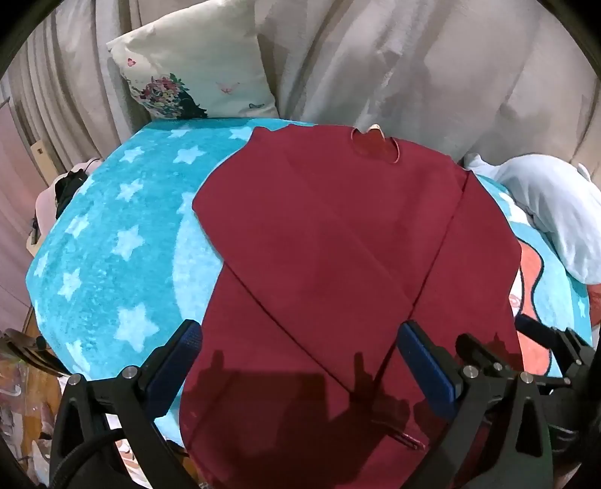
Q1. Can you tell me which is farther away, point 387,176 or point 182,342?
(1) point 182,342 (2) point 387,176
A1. 2

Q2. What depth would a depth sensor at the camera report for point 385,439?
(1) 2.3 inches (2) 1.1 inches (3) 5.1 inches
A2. 3

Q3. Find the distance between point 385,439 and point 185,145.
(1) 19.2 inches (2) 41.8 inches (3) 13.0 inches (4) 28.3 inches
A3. 1

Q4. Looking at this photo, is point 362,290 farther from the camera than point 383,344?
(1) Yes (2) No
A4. 1

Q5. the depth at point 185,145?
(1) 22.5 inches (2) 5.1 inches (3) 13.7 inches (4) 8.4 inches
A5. 3

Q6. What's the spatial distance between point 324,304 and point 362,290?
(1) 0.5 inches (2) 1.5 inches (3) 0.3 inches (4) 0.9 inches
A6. 2

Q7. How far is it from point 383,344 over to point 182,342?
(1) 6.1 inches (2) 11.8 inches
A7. 1

